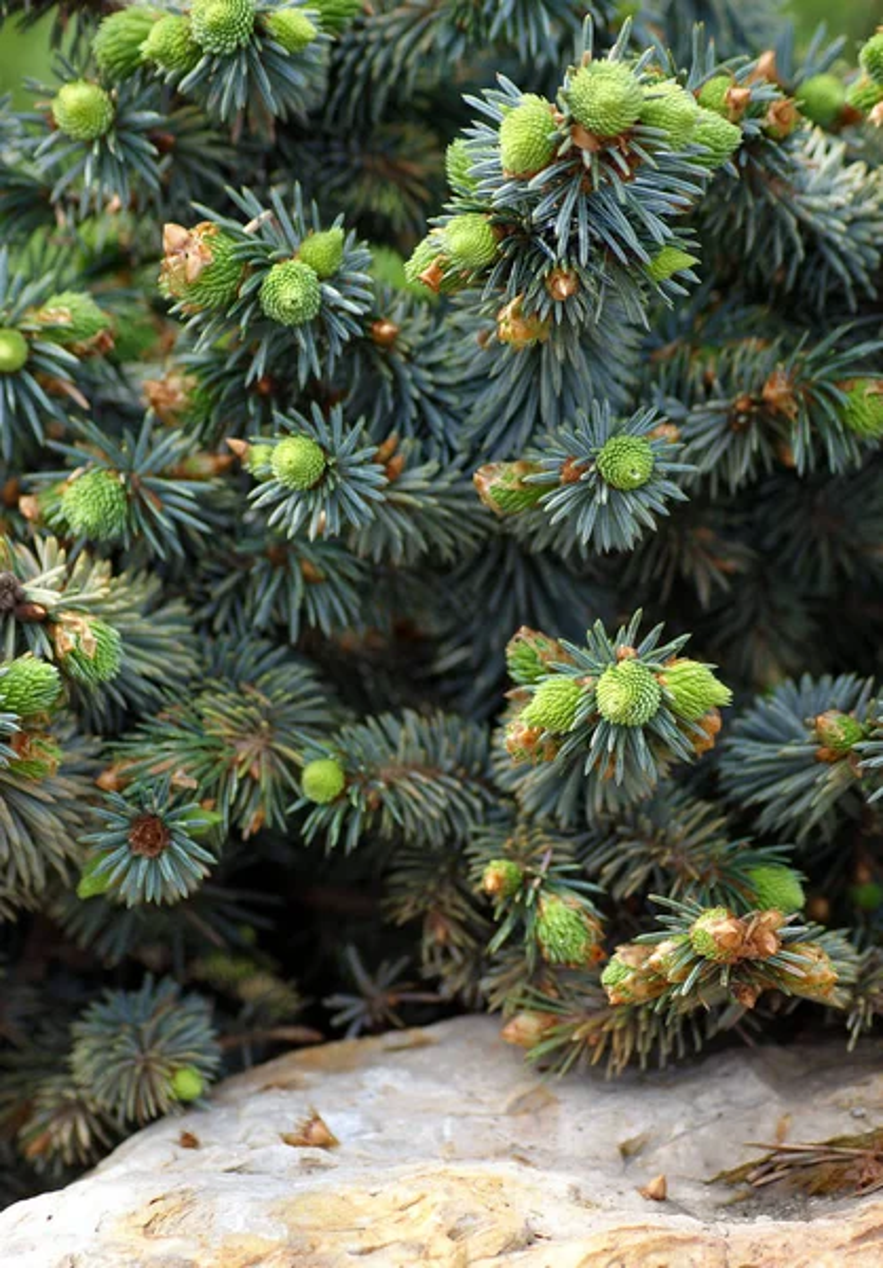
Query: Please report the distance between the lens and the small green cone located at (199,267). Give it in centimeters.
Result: About 39.3 cm.
